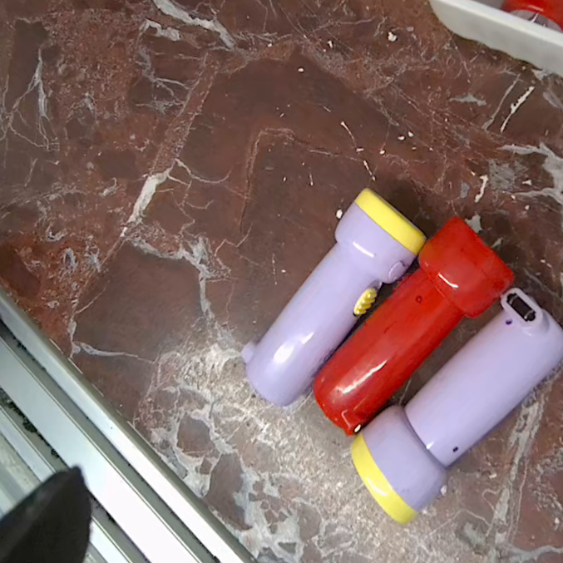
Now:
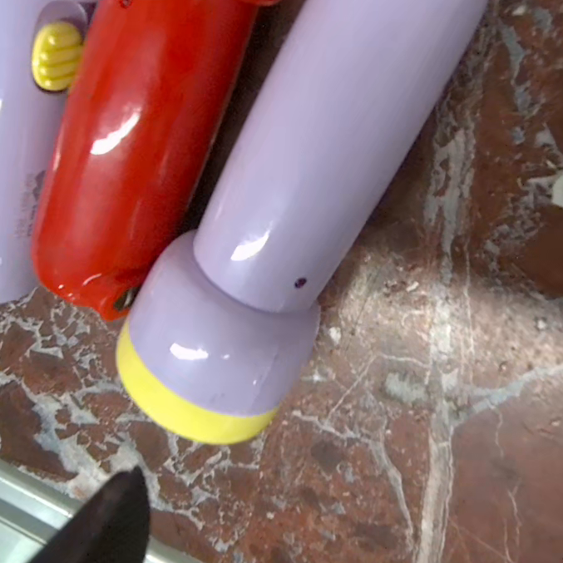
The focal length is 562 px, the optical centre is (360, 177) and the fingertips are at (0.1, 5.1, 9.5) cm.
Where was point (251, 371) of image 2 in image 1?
[423, 484]
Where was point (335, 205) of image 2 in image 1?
[481, 418]
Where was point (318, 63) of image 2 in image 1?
[492, 354]
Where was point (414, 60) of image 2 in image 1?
[532, 367]
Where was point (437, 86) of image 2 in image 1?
[537, 380]
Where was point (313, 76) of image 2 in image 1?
[488, 359]
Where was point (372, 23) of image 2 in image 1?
[520, 348]
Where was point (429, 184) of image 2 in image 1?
[515, 424]
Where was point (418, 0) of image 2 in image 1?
[541, 344]
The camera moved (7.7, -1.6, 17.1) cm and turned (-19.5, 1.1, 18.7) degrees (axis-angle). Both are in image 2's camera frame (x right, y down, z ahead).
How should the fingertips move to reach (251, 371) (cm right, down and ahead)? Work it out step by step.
Same point in image 1: (423, 484)
Lens distortion: small
Without the rotation = (423, 484) rotated by (19.5, -1.1, -18.7) degrees = (462, 240)
Shift in x = 462 - 251 = 211 px
Pixels from centre = 462 - 360 = 102 px
Depth = (focal length · move right - pixels from centre · move ahead) / shift = (562 · 7.7 - 102 · 17.1) / 211 = (4327.4 - 1744.2) / 211 = 2583.2 / 211 = 12.2 cm
Right of the camera ≈ -2.4 cm
Down from the camera ≈ 4.0 cm
From the fingertips = (right, down, depth) - fingertips = (-2.4, 4.0, 12.2) - (0.1, 5.1, 9.5) = (-2.5, -1.1, 2.7) cm
Would the fingertips close on that exact spot? no
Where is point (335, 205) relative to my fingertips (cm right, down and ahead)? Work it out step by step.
Same point in image 1: (481, 418)
Lens distortion: small
Without the rotation = (481, 418) rotated by (19.5, -1.1, -18.7) degrees = (498, 171)
Shift in x = 498 - 335 = 163 px
Pixels from centre = 498 - 360 = 138 px
Depth = (focal length · move right - pixels from centre · move ahead) / shift = (562 · 7.7 - 138 · 17.1) / 163 = (4327.4 - 2359.8) / 163 = 1967.6 / 163 = 12.1 cm
Right of the camera = (x - centre x) · depth / focal length = (335 - 360) · 12.1 / 562 = -0.5 cm
Down from the camera = (y - centre y) · depth / focal length = (205 - 177) · 12.1 / 562 = 0.6 cm
From the fingertips = (right, down, depth) - fingertips = (-0.5, 0.6, 12.1) - (0.1, 5.1, 9.5) = (-0.6, -4.5, 2.6) cm
Would the fingertips close on that exact spot? no
